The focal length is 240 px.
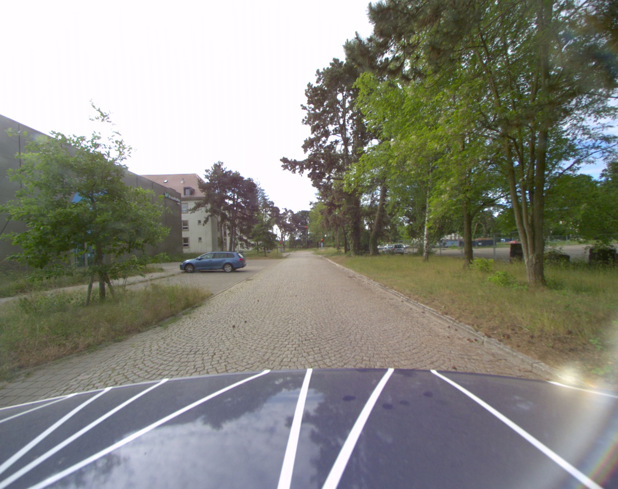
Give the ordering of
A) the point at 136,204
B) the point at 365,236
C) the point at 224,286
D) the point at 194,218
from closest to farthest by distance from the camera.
the point at 136,204 → the point at 224,286 → the point at 365,236 → the point at 194,218

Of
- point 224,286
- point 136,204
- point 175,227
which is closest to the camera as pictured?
point 136,204

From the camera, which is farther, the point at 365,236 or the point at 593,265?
the point at 365,236

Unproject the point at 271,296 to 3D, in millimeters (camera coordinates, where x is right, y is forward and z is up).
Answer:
(-1360, 8529, -1853)

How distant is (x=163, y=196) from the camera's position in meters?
31.8

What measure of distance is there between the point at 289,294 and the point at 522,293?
6.65 metres

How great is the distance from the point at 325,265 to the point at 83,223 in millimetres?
17335

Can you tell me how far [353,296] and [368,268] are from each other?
225 inches

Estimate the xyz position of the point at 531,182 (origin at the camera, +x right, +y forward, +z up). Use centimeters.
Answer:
(600, 651, 166)

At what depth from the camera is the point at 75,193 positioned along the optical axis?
19.6ft

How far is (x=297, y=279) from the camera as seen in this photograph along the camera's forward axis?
1269 centimetres

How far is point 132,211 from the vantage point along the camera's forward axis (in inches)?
303

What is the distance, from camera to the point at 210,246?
48.4 m

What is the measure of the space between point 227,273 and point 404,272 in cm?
1166

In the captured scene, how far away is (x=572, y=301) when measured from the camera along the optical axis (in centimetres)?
500

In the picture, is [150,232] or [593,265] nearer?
[150,232]

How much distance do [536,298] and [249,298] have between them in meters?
8.07

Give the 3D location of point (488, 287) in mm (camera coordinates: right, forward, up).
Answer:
(5327, 7102, -1267)

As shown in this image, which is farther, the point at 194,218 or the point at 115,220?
the point at 194,218

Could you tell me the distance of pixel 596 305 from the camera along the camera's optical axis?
4.79 metres

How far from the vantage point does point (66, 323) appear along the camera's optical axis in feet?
15.6

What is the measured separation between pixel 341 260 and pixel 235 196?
30462 mm

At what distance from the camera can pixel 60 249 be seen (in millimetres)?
5600
